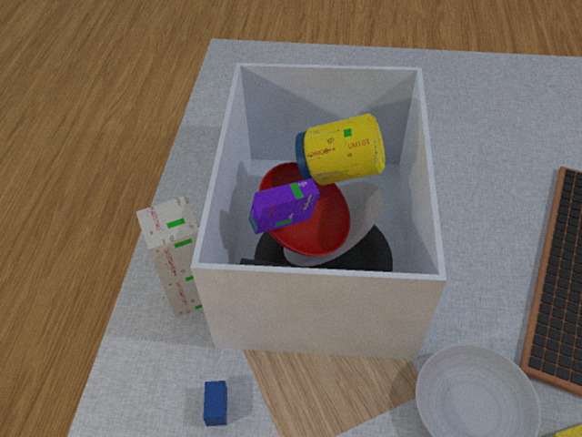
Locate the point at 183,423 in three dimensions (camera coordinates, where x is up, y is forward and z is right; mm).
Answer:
(-283, 754, -149)

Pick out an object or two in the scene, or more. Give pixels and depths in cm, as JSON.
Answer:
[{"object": "jar", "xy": [340, 150], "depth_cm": 77.8}, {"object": "block", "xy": [215, 403], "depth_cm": 73.6}]

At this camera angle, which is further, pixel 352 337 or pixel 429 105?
pixel 429 105

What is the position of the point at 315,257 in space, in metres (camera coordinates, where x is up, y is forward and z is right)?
(-0.060, 0.849, 0.038)

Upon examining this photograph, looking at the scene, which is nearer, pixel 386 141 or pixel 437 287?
pixel 437 287

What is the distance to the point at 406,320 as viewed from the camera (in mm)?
710

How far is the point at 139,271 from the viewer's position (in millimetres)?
910

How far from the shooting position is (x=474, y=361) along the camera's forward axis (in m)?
0.779

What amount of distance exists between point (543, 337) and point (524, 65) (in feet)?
2.257

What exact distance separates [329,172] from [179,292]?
0.283m

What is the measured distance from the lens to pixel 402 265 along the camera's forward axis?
90.1cm

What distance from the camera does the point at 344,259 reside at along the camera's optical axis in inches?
35.67

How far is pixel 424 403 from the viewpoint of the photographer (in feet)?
2.428

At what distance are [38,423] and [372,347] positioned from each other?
1.146 m

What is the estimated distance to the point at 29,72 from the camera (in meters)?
2.480

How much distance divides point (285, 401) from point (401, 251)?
317 millimetres

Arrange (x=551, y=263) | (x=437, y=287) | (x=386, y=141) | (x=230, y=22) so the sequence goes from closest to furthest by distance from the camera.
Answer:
(x=437, y=287), (x=551, y=263), (x=386, y=141), (x=230, y=22)

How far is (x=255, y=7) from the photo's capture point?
276.6 cm
